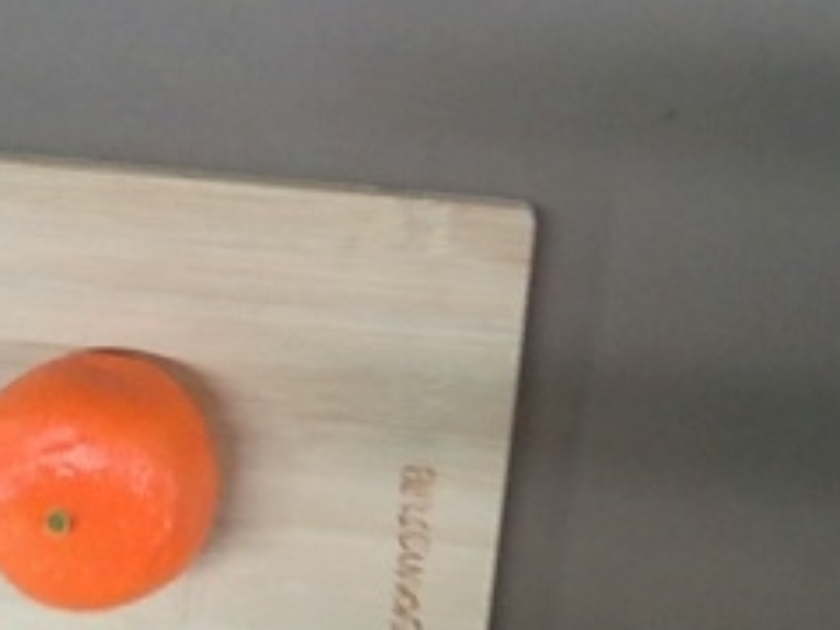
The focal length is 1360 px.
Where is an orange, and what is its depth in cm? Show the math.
Location: (85, 470)
Edges: (0, 571), (186, 385)
Span in pixels = √((186 - 0)² + (571 - 385)²) = 263 px
Actual span ≈ 7.5 cm
Distance = focal length · actual span / span in pixels = 1360 · 7.5 / 263 = 38.8 cm
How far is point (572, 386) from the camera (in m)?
0.427
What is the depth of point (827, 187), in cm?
40.3
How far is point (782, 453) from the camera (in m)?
0.427
